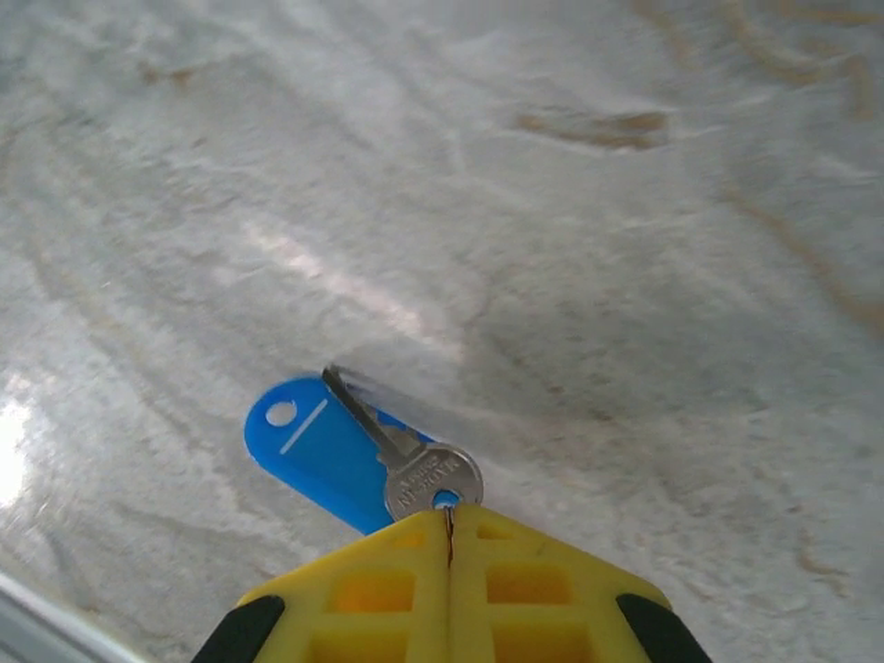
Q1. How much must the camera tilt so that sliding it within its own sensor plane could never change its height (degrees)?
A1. 26

